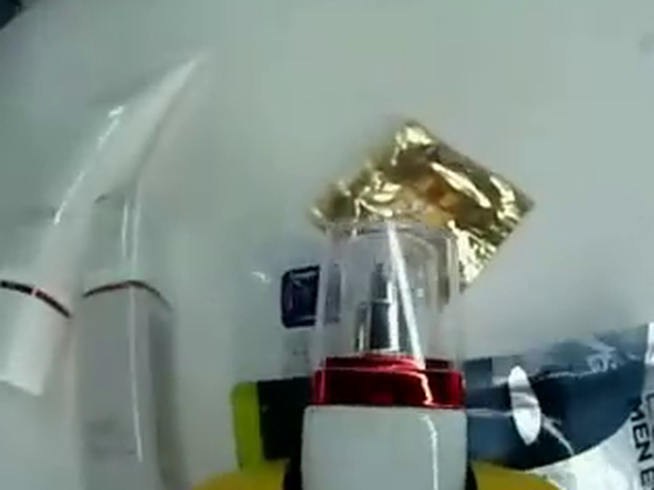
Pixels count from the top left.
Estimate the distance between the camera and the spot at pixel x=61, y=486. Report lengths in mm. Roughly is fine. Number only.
129

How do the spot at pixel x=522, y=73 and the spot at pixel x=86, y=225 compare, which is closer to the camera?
spot at pixel x=86, y=225

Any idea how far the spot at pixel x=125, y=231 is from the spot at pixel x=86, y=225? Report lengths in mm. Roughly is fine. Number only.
18

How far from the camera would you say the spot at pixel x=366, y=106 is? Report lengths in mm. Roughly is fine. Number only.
195

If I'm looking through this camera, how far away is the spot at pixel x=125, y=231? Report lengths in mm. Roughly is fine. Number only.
173

